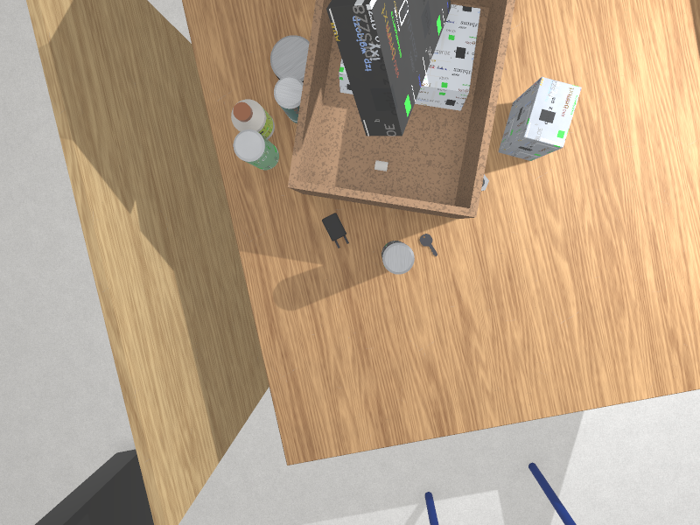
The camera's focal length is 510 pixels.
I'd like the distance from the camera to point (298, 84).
82.6 cm.

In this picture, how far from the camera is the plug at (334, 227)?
95.8 cm.

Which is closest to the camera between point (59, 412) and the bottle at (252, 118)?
The bottle at (252, 118).

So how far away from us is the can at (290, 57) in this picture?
92.0 cm.

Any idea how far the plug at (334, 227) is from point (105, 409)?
137.7 cm.

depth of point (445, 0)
81.3 cm.

